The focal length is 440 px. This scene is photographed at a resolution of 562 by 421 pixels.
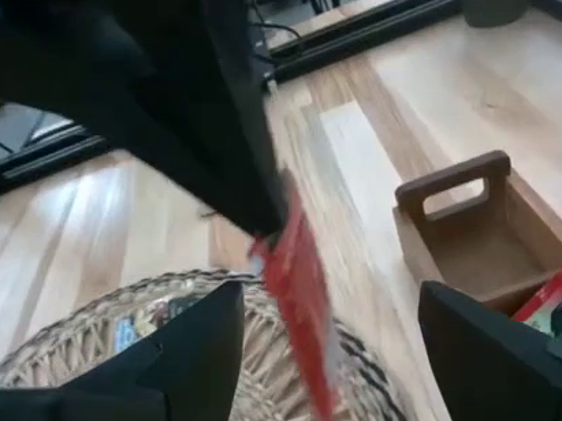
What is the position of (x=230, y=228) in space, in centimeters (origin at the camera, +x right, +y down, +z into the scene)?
(-4.5, 1.7, 40.1)

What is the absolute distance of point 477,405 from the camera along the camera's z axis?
7.8 cm

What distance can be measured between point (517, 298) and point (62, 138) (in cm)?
61.5

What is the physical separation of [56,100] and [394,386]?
22.7cm

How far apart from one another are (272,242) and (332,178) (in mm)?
294

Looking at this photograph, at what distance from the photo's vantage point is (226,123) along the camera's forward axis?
0.103 m

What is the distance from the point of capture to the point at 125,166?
0.562m

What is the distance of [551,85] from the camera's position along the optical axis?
0.390 metres

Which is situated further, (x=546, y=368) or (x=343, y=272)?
(x=343, y=272)

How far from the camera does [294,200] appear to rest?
0.396ft

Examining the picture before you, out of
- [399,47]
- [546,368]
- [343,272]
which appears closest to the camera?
[546,368]

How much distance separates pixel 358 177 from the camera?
0.393 m

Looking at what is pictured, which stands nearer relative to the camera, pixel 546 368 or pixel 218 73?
pixel 546 368

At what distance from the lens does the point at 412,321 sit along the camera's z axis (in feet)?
0.903

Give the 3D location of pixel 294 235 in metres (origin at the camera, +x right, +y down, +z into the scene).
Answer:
(0.004, 0.007, 0.115)

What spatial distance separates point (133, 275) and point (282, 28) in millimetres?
439

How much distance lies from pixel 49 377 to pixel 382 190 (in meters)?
0.302

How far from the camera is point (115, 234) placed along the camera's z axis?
1.501 ft

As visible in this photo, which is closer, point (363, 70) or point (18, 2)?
point (18, 2)

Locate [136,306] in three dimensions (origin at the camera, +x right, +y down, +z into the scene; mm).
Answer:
(-118, 79, 363)

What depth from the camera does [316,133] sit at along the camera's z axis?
0.465 m

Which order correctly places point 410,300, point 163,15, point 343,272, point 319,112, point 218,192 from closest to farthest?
point 163,15 → point 218,192 → point 410,300 → point 343,272 → point 319,112

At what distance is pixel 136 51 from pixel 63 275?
1.293 feet
